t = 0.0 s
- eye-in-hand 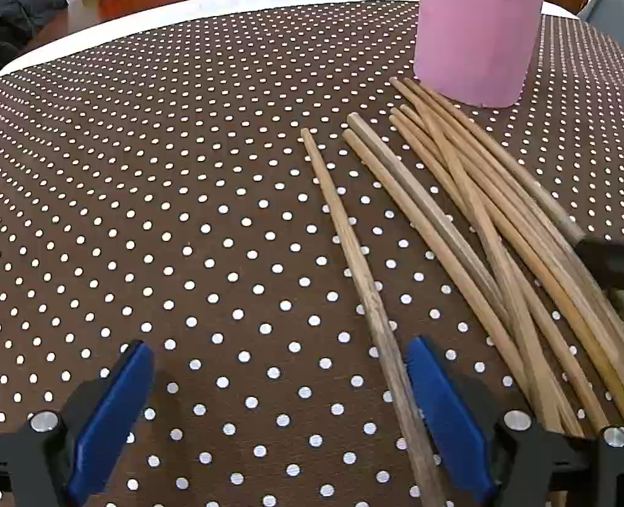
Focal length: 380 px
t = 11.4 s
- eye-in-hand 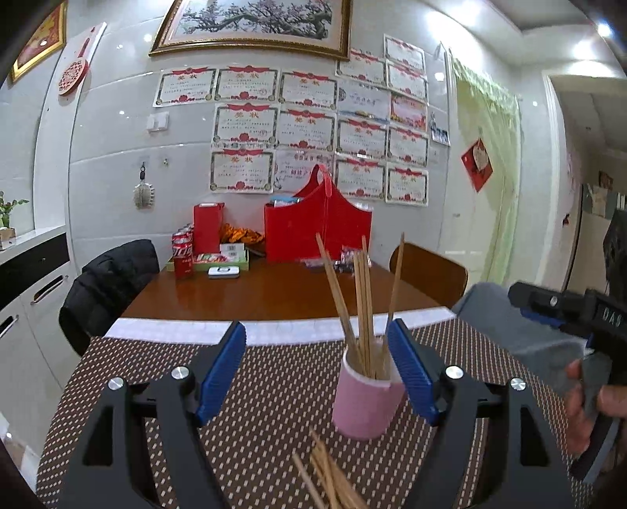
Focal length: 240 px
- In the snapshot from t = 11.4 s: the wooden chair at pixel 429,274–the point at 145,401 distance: 97 centimeters
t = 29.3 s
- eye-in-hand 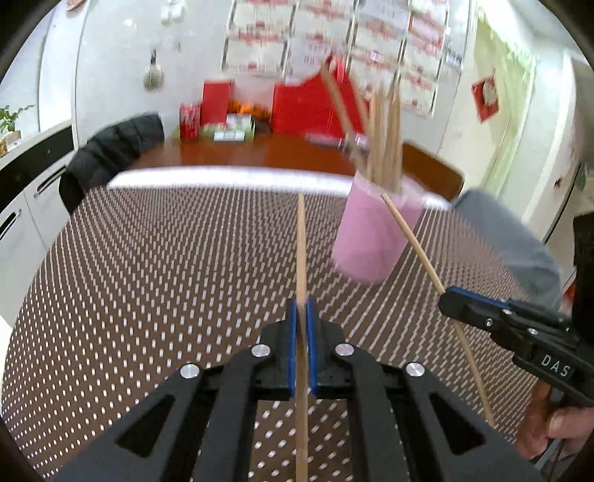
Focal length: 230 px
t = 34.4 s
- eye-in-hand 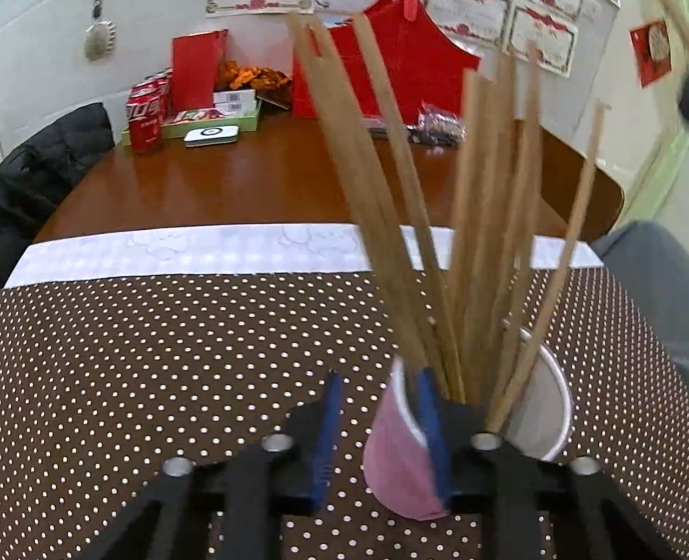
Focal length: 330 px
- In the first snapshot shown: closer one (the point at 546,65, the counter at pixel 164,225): The counter at pixel 164,225
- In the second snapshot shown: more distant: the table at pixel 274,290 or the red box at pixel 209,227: The red box
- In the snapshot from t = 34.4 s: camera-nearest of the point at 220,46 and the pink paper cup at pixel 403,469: The pink paper cup at pixel 403,469
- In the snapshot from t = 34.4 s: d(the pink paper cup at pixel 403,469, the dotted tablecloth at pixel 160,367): 19 centimeters
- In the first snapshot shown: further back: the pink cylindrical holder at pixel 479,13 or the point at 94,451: The pink cylindrical holder at pixel 479,13
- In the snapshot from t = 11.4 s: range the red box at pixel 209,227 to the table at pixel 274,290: 40 centimeters
